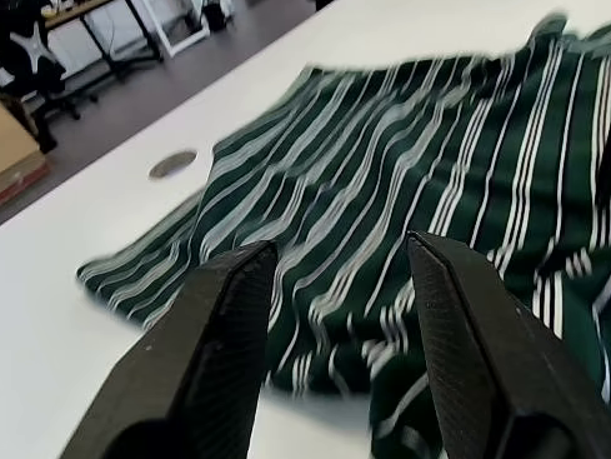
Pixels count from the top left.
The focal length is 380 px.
Q1. depth of pixel 175,232
A1. 320 millimetres.

Q2. how far apart pixel 260,206 and pixel 116,257
A2. 127 millimetres.

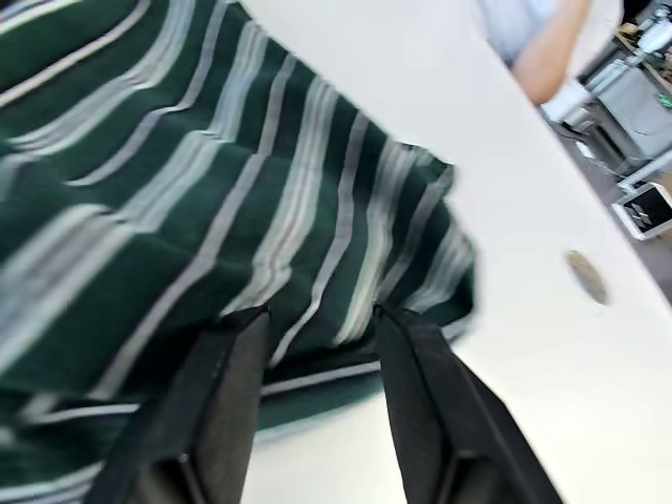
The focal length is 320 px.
Q3. depth of pixel 54,278
A3. 72 millimetres.

Q4. how far apart pixel 247,56 and pixel 160,116
A4. 68 millimetres.

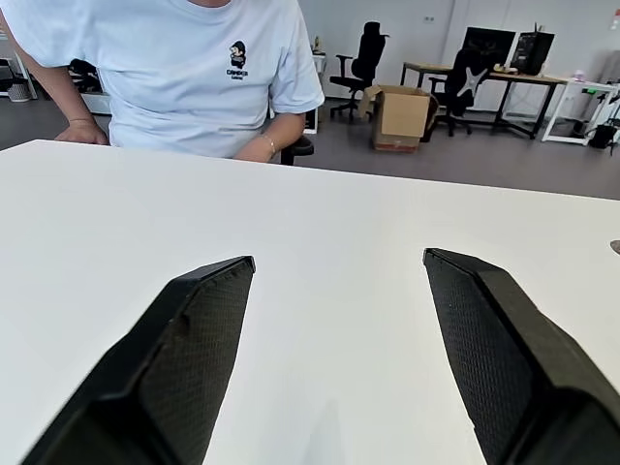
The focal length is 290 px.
Q5. depth of pixel 75,126
A5. 794 millimetres.

Q6. how far apart pixel 75,126 and pixel 380,403
A6. 1035 millimetres.

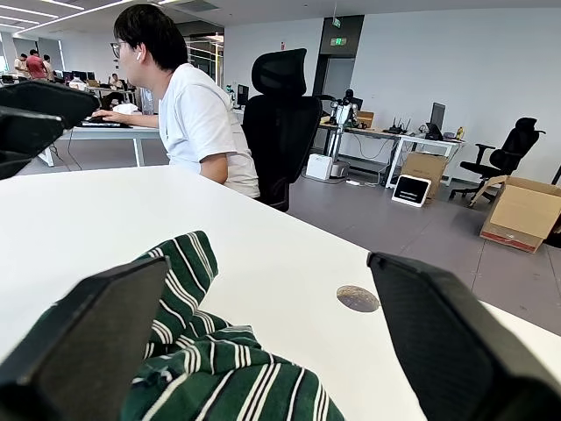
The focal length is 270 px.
Q7. depth of pixel 406,360
A7. 80 millimetres.

Q8. how far apart pixel 251,167 and pixel 110,210
A8. 584 millimetres.

